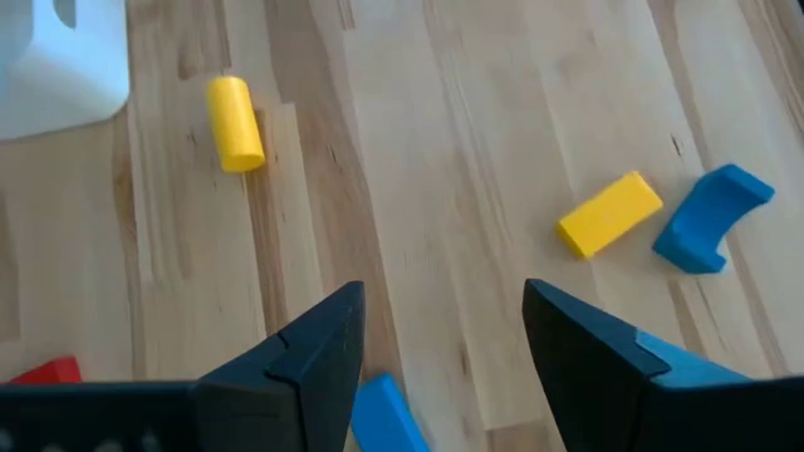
[request] If a reach ended at the red block near column 59, row 371 instead of the blue block near column 730, row 192, which way must the arm go to fix it, right or left?
[reply] right
[request] Which side of the frame, right or left, would you cut away to lose the blue block near column 730, row 192 while keeping the red block near column 59, row 371?
[reply] right
